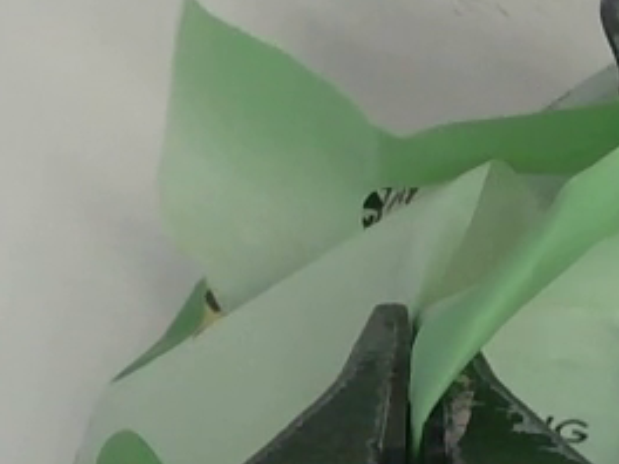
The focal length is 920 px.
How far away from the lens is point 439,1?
41.4cm

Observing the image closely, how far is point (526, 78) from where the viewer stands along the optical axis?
399 mm

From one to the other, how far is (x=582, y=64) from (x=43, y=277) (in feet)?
0.833

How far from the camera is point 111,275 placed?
40.8 centimetres

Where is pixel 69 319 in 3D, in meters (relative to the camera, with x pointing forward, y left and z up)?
(0.406, 0.101, -0.037)

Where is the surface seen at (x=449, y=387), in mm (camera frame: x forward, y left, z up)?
(104, -16, -18)

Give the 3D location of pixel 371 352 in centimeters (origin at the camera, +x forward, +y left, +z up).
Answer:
(11.8, -0.8, -1.5)

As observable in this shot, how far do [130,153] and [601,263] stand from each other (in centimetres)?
28.8

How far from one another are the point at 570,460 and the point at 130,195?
1.145 ft

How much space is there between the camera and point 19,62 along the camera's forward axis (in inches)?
17.21

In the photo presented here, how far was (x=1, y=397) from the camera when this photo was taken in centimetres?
40.3

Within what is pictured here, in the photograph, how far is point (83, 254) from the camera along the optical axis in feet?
1.351

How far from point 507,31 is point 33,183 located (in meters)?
0.222

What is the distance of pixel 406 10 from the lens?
1.362 ft

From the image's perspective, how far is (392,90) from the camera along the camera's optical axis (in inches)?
16.04

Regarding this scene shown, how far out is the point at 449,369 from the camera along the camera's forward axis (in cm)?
10.9
